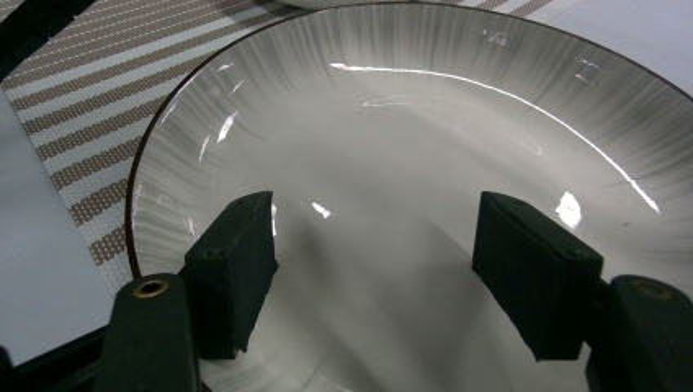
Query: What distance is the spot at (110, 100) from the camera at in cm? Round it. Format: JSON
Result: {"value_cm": 18}
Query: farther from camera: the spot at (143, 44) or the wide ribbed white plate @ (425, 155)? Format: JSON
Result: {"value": "spot at (143, 44)"}
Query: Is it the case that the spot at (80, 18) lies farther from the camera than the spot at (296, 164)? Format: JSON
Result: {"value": true}
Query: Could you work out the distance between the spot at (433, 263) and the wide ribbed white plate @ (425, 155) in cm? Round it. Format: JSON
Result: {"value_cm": 5}
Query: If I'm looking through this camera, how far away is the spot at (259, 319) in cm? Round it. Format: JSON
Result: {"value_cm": 9}
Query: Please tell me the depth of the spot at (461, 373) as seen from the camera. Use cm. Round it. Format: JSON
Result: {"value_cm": 9}
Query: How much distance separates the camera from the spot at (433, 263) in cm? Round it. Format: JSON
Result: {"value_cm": 11}
